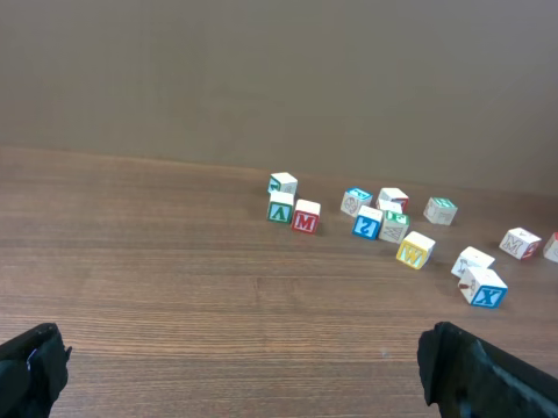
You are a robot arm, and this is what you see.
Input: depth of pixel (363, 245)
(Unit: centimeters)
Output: 48.6 centimeters, roughly.
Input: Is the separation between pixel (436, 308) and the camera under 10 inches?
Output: No
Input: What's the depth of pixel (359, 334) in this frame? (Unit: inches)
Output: Roughly 13.7 inches.
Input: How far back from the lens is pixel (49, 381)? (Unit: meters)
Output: Depth: 0.085 meters.
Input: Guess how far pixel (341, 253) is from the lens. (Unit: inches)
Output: Roughly 18.1 inches from the viewpoint.
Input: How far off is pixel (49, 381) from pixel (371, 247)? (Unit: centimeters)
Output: approx 43.4 centimeters
